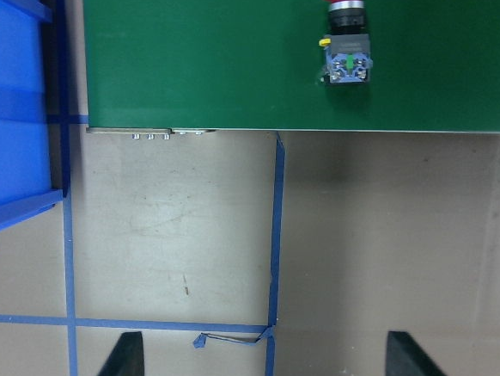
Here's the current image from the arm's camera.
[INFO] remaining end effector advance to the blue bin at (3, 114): 20.5 cm
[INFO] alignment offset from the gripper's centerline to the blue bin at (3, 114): 22.2 cm left; 10.7 cm up
